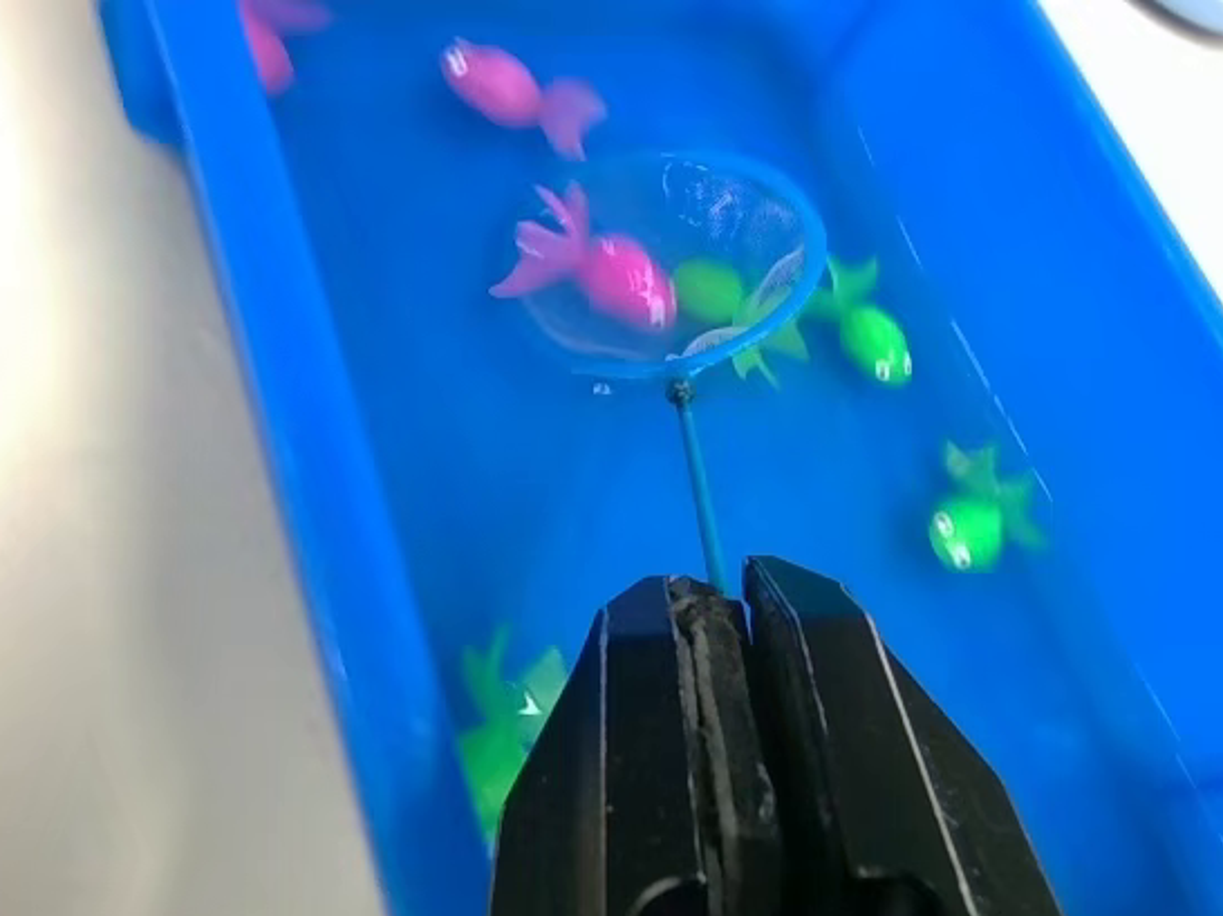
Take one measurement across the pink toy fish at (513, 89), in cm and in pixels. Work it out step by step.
Physical size ≈ 3.6 cm
Endpoints: (442, 55), (589, 126)
Apparent size = √((589 - 442)² + (126 - 55)²) = 163 px
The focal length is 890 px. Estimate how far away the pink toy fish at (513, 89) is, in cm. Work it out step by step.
Distance from the camera = focal length · physical size / apparent size = 890 · 3.6 / 163 = 19.7 cm
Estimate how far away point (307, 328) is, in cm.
10.9
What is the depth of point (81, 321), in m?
0.168
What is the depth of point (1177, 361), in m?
0.199
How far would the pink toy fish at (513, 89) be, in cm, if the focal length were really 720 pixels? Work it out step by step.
Distance from the camera = focal length · physical size / apparent size = 720 · 3.6 / 163 = 15.9 cm
